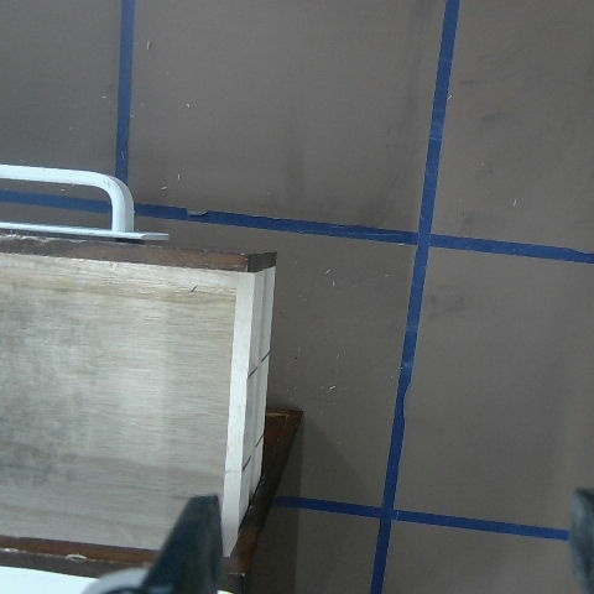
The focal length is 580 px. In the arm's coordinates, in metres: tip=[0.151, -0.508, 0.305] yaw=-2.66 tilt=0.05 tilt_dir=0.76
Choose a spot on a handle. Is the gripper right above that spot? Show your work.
Handle: pixel (119, 194)
Going straight down, the gripper lands at: (385, 325)
Error right in the picture ≈ -0.140 m
Error up in the picture ≈ 0.097 m
Picture right, in the arm's axes = (cos(yaw), sin(yaw)) = (cos(-2.66), sin(-2.66)) = (-0.886, -0.463)
Picture up, in the arm's axes = (-sin(yaw), cos(yaw)) = (0.463, -0.886)
Move = error right × picture right + error up × picture up = -0.140 × (-0.886, -0.463) + 0.097 × (0.463, -0.886) = (0.169, -0.021) m
New position = tip + move = (0.151, -0.508) + (0.169, -0.021) = (0.320, -0.529) m
Length of the move = √(0.169² + (-0.021)²) = 0.170 m
Lined up (within 0.02 m)? 0.170 ≥ 0.02, so no
